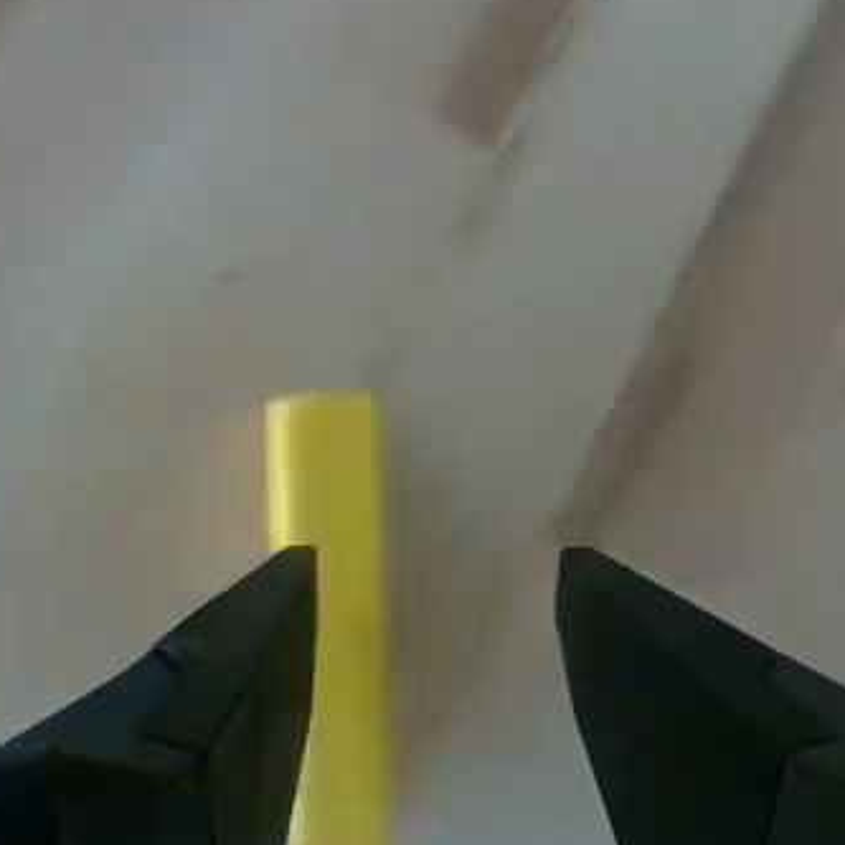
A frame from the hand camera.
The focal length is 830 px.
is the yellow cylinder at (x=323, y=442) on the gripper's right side Nope.
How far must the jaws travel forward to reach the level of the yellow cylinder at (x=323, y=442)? About 2.3 centimeters along the axis.
